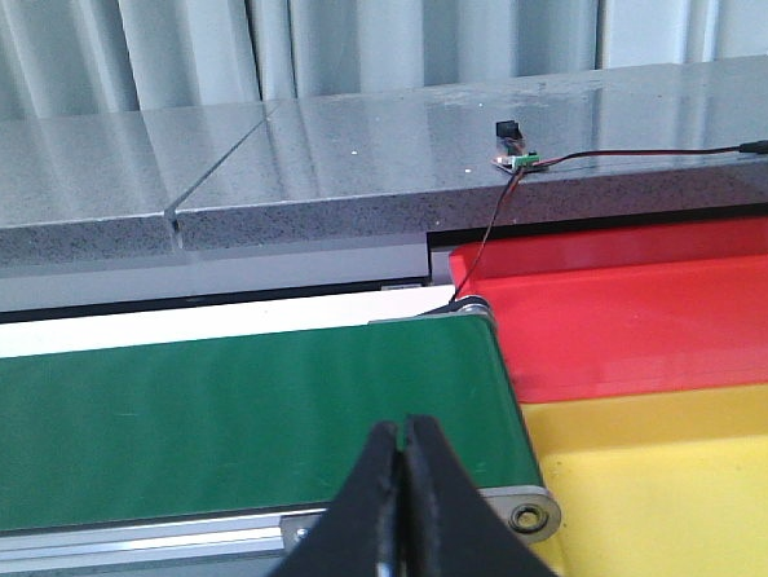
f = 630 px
Input: Would a small leftward step of the gripper, as seen by the wrist camera, shrink its side-to-side gap to the green conveyor belt seen at x=194, y=427?
Output: yes
Input: Is the green conveyor belt seen at x=194, y=427 farther from the left or right edge of the photo?
Output: right
Input: To push the yellow tray seen at x=685, y=490 out of the shot without it ever being centred, should the camera turn left or right?
Output: left
